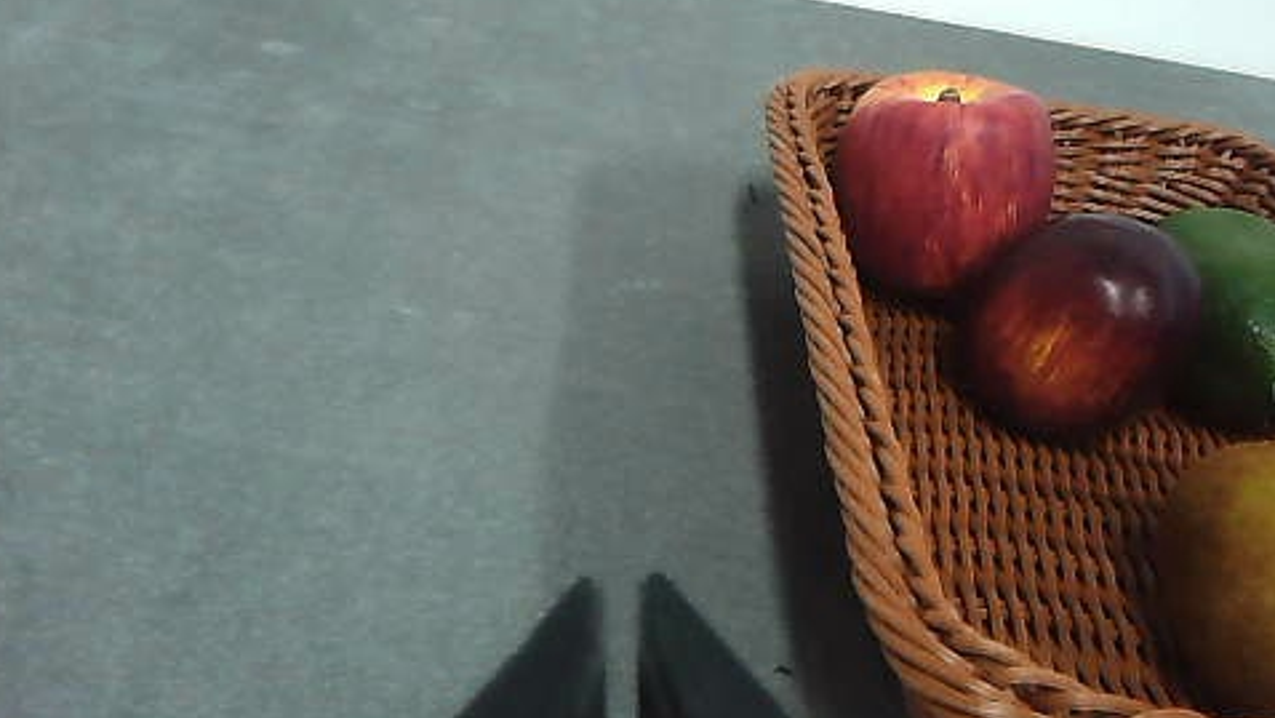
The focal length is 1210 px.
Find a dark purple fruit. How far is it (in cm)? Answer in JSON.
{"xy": [1076, 316], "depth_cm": 32.1}
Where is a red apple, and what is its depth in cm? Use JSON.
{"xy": [942, 177], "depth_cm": 36.6}
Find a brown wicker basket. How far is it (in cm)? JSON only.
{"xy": [1004, 711], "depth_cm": 19.6}
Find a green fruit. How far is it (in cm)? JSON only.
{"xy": [1262, 305], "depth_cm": 34.3}
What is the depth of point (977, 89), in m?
0.382
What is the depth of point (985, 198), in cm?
36.7
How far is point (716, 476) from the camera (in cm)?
32.6
